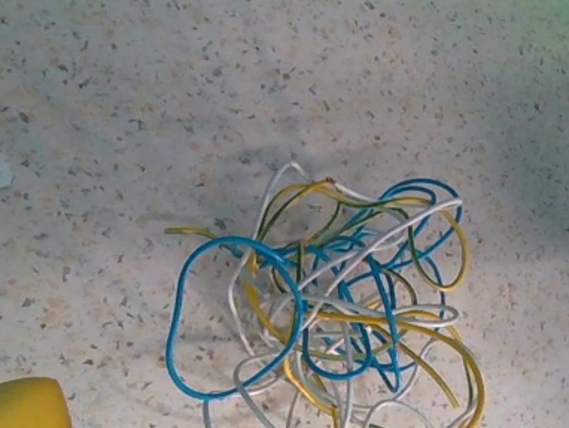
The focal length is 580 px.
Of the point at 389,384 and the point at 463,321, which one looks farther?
the point at 463,321

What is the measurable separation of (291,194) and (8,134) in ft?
0.326

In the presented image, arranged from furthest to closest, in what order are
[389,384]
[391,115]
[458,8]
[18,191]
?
[458,8]
[391,115]
[389,384]
[18,191]

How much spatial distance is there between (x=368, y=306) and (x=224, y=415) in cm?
7.0

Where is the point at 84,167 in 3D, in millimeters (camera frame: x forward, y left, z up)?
(200, 66, 16)

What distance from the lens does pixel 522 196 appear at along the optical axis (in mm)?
286

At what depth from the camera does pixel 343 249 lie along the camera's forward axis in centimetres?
23.2

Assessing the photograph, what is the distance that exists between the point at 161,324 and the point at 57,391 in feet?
0.352

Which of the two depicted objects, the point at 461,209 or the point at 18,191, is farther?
the point at 461,209

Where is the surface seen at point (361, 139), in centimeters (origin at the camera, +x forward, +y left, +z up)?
(24.8, -3.3, 3.2)

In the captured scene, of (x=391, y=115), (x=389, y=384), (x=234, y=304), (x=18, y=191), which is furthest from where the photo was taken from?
(x=391, y=115)

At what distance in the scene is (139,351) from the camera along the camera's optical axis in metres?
0.200

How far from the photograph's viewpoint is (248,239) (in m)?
0.204

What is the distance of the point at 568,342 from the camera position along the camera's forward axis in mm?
288

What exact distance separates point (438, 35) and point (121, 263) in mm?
182

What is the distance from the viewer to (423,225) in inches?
10.00

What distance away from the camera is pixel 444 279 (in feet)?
0.846

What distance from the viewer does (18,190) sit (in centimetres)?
19.1

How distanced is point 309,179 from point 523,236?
4.87 inches

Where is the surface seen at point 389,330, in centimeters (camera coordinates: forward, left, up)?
(21.3, -3.9, -4.3)

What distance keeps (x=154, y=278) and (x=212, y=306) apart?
0.023 meters

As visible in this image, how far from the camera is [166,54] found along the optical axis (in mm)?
216

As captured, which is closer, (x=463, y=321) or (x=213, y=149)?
(x=213, y=149)
